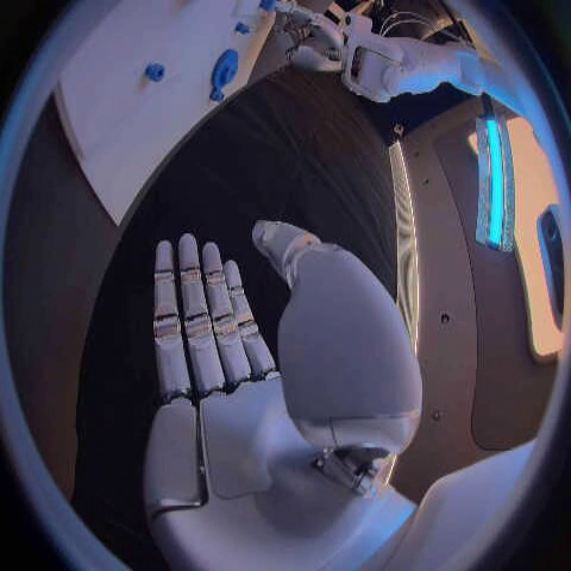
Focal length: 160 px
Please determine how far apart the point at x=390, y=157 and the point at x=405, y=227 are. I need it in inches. They're about 45.6 in apart.
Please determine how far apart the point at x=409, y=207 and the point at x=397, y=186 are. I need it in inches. They're about 15.5 in apart.
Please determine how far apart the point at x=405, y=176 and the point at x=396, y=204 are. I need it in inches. They're about 16.1 in apart.
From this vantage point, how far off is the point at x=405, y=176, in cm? I'd estimate 173.5 cm.
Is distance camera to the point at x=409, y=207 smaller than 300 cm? yes
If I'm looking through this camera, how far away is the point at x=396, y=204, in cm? Somewhere near 182.9 cm.
